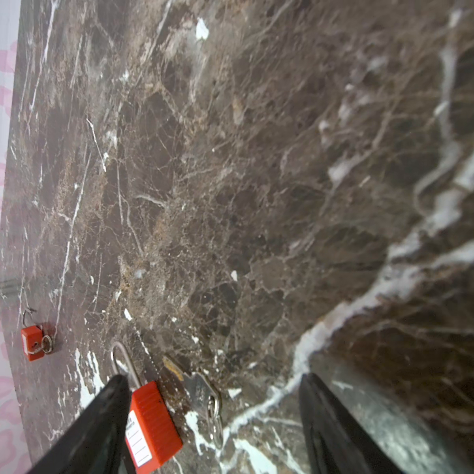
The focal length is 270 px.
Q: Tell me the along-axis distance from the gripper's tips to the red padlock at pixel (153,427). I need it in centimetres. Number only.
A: 4.4
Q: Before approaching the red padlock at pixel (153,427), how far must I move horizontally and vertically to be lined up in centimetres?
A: left: 3.8, down: 9.7
